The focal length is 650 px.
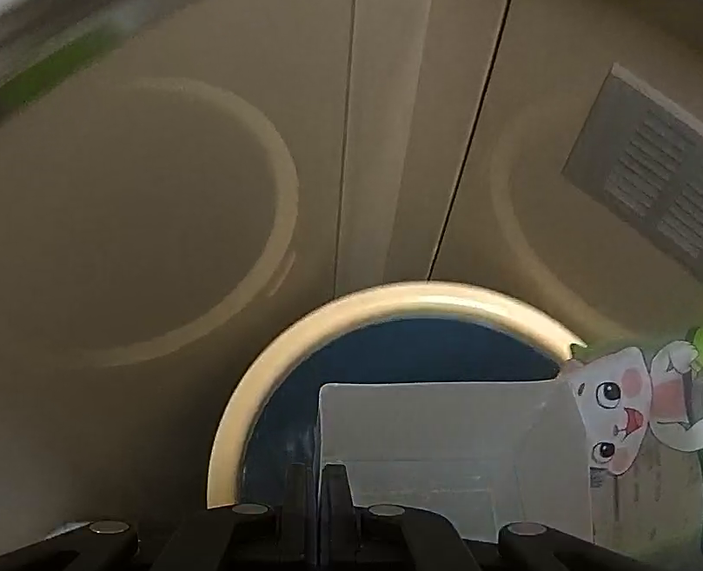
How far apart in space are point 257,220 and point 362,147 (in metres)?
0.092

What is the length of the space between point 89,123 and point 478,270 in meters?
0.340

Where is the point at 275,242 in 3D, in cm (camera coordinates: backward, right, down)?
(-37.2, -4.4, -2.5)

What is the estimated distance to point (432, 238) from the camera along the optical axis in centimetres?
49.8

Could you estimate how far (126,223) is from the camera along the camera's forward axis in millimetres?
251

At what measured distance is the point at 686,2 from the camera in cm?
24.0

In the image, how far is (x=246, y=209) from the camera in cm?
32.4

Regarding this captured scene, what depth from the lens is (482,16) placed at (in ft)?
1.069

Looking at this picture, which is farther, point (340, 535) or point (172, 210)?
point (172, 210)

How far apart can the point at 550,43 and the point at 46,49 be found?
0.245 m

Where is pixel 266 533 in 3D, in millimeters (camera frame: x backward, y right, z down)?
(-105, -14, 42)

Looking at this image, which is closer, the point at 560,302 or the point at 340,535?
the point at 340,535

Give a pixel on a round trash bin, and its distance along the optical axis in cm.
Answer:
(245, 391), 40.8 cm

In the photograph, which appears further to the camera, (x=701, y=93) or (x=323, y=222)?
(x=323, y=222)

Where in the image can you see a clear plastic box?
[441, 452]

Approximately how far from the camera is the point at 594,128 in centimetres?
32.7

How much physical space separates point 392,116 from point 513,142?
7.7cm

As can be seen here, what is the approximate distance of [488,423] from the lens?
0.166 m

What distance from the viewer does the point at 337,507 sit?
0.117 metres
